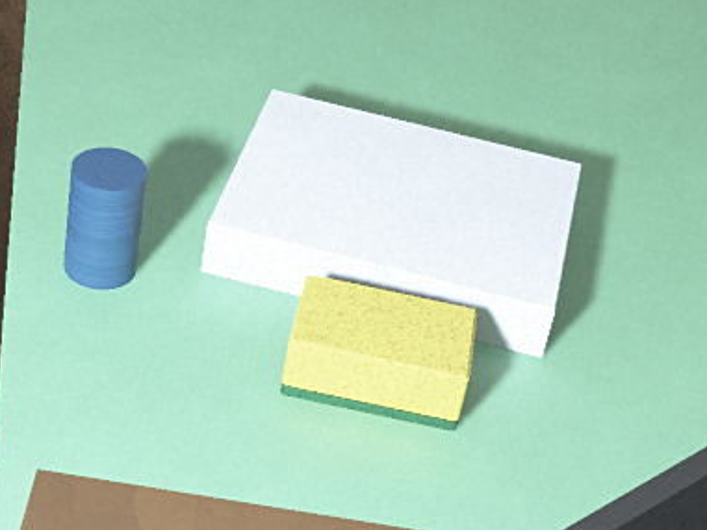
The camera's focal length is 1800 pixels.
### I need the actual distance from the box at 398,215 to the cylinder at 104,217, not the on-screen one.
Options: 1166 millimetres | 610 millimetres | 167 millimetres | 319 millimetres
167 millimetres

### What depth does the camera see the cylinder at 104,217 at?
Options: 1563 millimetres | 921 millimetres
921 millimetres

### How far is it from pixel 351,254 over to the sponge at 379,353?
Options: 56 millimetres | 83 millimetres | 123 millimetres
83 millimetres

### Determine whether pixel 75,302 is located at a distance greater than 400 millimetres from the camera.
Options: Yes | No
Yes

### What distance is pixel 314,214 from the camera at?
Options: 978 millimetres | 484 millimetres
978 millimetres

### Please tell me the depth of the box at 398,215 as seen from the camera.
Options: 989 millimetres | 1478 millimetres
989 millimetres

